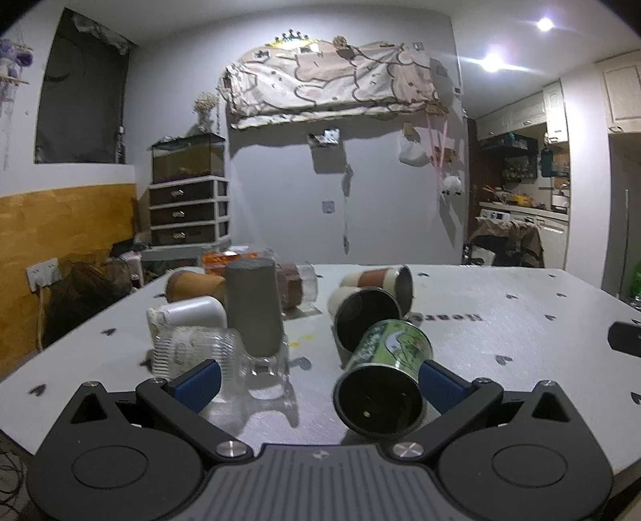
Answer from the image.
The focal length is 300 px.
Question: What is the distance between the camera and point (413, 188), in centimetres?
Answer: about 129.9 cm

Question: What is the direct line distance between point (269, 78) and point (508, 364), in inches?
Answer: about 57.6 in

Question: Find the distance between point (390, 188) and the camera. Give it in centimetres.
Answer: about 131.2 cm

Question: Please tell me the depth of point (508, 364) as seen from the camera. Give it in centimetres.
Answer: about 31.6 cm

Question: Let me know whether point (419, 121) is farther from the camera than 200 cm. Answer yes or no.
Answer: no

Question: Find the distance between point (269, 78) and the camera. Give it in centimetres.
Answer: about 114.3 cm

